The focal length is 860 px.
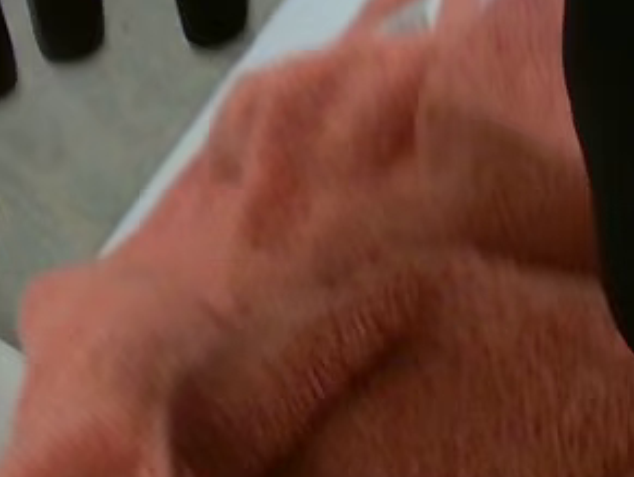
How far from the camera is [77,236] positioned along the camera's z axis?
526 mm

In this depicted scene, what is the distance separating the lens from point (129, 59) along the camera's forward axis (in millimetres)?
516

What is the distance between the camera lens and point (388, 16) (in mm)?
334

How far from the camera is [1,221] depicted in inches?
19.97
